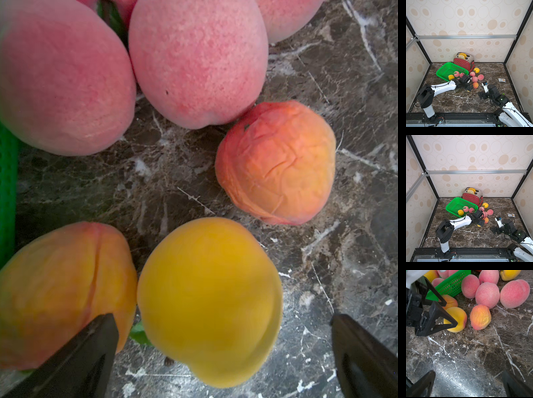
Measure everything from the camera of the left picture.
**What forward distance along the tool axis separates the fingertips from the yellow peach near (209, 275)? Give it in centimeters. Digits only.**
1.4

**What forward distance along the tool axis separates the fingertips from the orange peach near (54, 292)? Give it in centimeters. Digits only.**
0.8

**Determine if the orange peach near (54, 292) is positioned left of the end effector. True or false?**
True

